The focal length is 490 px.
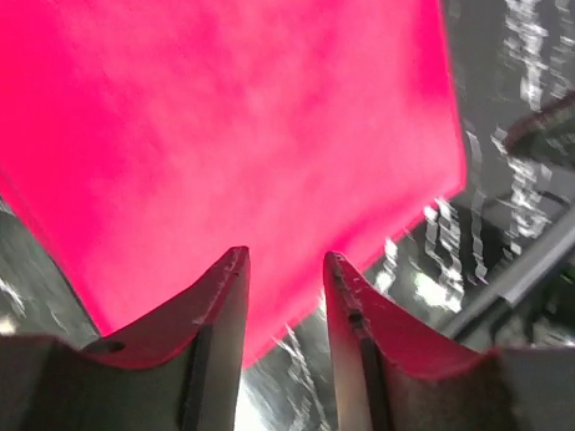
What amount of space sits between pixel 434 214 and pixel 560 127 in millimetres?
128

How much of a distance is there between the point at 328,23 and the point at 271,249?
11.8 centimetres

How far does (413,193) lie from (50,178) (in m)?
0.214

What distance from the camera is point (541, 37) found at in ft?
1.140

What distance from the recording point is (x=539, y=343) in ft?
1.550

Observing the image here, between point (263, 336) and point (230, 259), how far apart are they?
147 millimetres

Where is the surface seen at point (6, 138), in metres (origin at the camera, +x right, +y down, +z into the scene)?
(-0.099, -0.027, 0.170)

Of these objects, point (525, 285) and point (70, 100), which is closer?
point (70, 100)

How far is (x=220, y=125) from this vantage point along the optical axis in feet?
0.711

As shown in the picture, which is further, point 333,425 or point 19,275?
point 333,425

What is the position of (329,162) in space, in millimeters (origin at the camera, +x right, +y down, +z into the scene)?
(23, -29, 262)

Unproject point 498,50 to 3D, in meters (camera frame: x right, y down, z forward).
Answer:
(0.143, -0.112, 0.323)

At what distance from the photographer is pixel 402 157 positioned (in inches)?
11.64

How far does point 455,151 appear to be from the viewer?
32.7 cm

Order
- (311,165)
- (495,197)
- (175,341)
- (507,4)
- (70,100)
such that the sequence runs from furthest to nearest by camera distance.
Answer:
(495,197) > (507,4) > (311,165) > (70,100) > (175,341)

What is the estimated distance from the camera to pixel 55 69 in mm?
171

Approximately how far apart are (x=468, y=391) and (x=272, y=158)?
203 millimetres

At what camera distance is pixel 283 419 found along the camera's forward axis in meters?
0.308

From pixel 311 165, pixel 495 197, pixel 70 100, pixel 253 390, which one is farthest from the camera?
pixel 495 197

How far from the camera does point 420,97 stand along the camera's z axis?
0.949ft

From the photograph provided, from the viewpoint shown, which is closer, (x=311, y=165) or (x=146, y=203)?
(x=146, y=203)

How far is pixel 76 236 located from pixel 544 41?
1.130 feet

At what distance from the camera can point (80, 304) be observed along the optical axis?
207 millimetres
